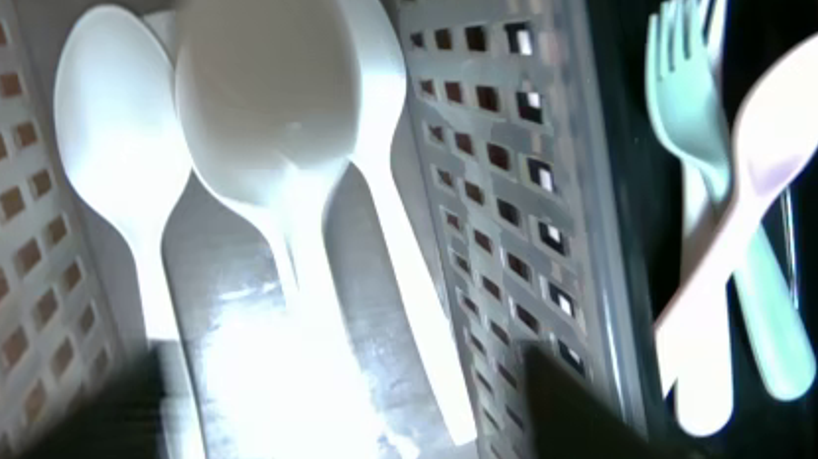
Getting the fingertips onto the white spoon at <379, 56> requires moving 13 mm to the right, 11 mm up and 118 mm forward.
